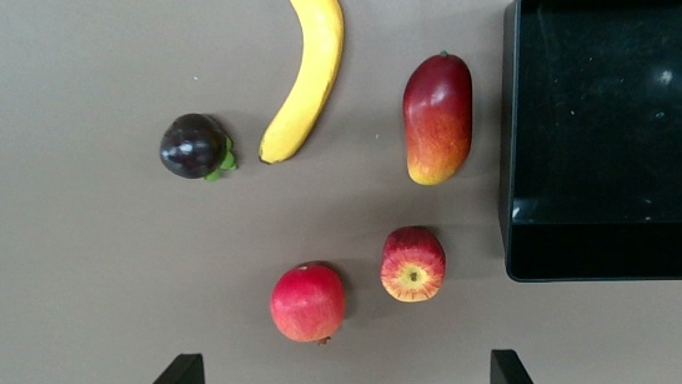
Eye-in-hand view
Q1. Moving the apple only sideways to close the gap with the dark purple fruit at (197, 146), does it go left or right?
A1. left

Q2. If the image were displayed upside down on a monitor, which of the dark purple fruit at (197, 146) or the banana would a viewer see further down the screen?
A2. the banana

Q3. If the image were flipped so that left becomes right, which side of the dark purple fruit at (197, 146) would the elongated red-and-yellow fruit at (437, 118) be on, right or left?
A3. left

Q4. Tracing a straight line with your finger from the elongated red-and-yellow fruit at (437, 118) toward the banana, do you move right or left?
A4. left

Q5. For a vector drawn from the apple to the banana in image coordinates, does its horizontal component point left or right?
A5. left

